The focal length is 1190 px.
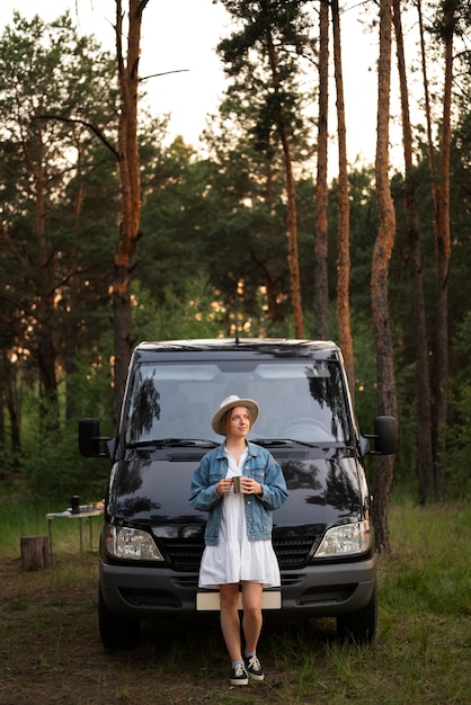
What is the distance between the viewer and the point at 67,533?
1856 centimetres

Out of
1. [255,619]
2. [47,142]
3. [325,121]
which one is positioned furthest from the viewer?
[47,142]

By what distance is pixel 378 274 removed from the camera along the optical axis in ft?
49.6

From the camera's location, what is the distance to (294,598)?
24.8 ft

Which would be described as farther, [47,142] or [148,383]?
[47,142]

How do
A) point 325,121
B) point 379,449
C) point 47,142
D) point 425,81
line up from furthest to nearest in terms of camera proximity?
point 47,142
point 425,81
point 325,121
point 379,449

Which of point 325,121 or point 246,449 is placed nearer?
point 246,449

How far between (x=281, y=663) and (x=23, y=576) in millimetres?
6053

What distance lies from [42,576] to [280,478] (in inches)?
258

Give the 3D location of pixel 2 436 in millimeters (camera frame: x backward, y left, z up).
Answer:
(-38469, 7528, -2716)

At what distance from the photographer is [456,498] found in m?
26.8

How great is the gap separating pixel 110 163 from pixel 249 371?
2727cm

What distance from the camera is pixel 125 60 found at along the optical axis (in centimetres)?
1992

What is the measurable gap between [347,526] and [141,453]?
161 cm

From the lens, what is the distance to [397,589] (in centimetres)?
1069

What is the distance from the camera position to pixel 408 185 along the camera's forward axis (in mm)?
25891

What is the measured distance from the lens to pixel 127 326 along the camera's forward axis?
1878 centimetres

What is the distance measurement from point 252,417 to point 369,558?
128cm

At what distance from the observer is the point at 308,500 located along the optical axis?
780 centimetres

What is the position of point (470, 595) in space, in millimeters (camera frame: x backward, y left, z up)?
(-10227, -2021, -2089)

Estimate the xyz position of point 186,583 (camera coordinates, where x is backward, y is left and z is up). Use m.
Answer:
(-7.55, 0.31, -1.47)

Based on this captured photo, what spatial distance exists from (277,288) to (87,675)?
3660 cm
